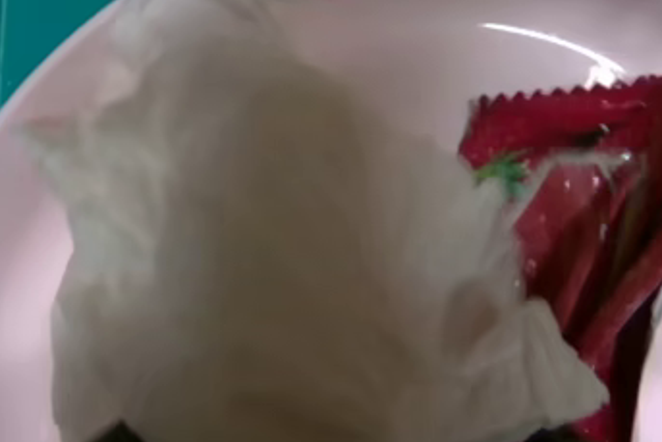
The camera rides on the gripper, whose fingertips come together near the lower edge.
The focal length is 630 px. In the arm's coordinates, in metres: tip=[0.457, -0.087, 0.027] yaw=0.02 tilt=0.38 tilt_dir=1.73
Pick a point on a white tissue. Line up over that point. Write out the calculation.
White tissue: at (298, 325)
Spot straight below the gripper: (342, 440)
Gap right in the image ≈ -0.006 m
Gap up in the image ≈ 0.021 m
Image right, in the arm's axes = (cos(yaw), sin(yaw)) = (cos(0.02), sin(0.02)) = (1.000, 0.020)
Image up, in the arm's axes = (-sin(yaw), cos(yaw)) = (-0.020, 1.000)
Move = gap right × image right + gap up × image up = -0.006 × (1.000, 0.020) + 0.021 × (-0.020, 1.000) = (-0.006, 0.021) m
Target = tip + move = (0.457, -0.087) + (-0.006, 0.021) = (0.451, -0.066) m
Distance to move = √((-0.006)² + 0.021²) = 0.022 m
Lined up to begin with (within 0.02 m)? 0.022 ≥ 0.02, so no
